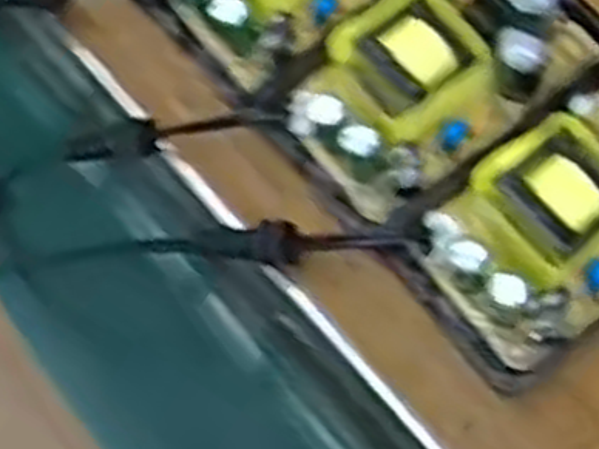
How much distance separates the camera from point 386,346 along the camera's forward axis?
0.857 feet

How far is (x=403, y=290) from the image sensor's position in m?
0.258

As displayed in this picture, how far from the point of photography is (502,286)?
0.774 ft

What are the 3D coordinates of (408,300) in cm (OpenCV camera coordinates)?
(2.3, 1.6, 25.9)

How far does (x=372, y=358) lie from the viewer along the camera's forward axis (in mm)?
263

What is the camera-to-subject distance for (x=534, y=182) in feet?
0.785

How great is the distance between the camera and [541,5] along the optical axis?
0.251 m

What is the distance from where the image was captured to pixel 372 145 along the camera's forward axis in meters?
0.248

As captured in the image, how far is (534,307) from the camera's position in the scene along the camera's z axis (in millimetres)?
240

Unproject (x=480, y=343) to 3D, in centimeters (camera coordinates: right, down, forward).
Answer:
(3.7, 2.4, 24.8)

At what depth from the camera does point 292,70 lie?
0.873 ft
